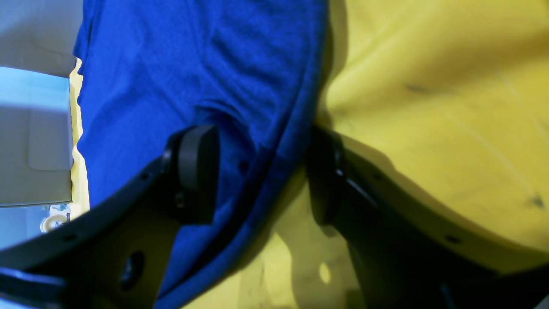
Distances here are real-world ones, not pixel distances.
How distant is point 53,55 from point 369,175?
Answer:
1045 mm
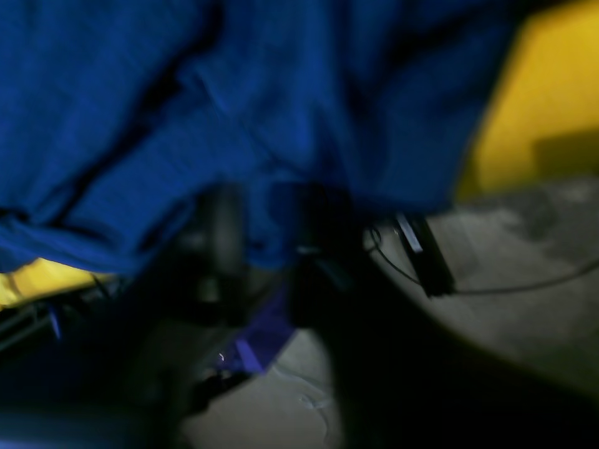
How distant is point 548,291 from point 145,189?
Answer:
974 mm
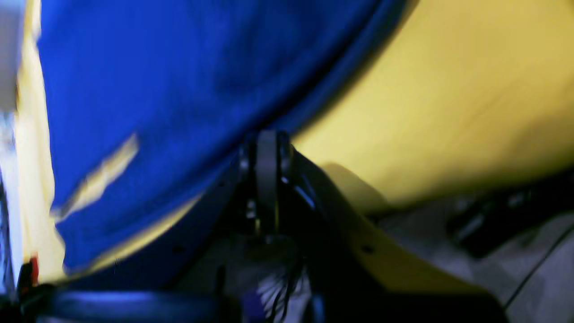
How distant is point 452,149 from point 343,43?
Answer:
85 mm
